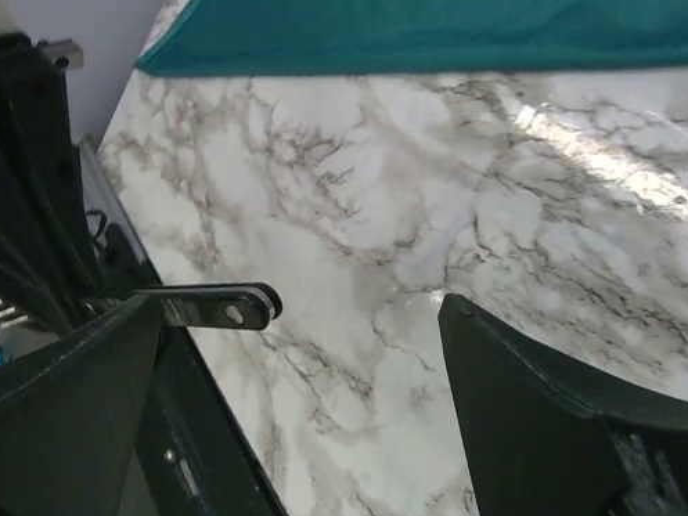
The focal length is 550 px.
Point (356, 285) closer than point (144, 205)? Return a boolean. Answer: true
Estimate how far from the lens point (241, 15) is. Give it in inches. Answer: 20.2
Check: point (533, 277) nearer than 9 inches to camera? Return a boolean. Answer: false
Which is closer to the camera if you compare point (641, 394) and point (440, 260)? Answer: point (641, 394)
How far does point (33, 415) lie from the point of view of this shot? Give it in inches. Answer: 3.3
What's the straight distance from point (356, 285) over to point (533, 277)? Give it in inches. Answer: 4.9
